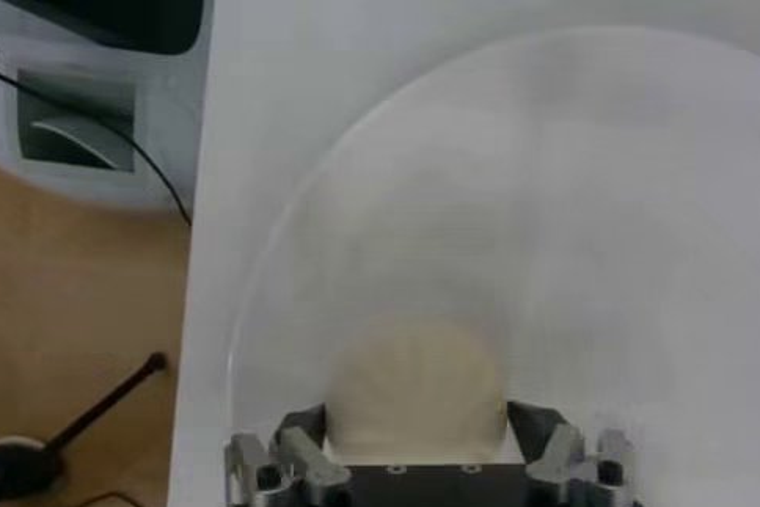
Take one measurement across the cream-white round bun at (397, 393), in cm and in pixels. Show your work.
True span ≈ 8.0 cm
Endpoints: (327, 395), (503, 391)
Span in the image = √((503 − 327)² + (395 − 391)²) = 176 px
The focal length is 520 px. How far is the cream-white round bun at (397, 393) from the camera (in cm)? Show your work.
Depth = focal length × true span ÷ span in the image = 520 × 8.0 ÷ 176 = 23.6 cm
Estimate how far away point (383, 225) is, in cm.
22.2
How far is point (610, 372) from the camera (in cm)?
23.5
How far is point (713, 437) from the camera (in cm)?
23.7
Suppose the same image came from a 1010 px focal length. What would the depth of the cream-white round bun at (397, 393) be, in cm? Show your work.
Depth = focal length × true span ÷ span in the image = 1010 × 8.0 ÷ 176 = 45.9 cm
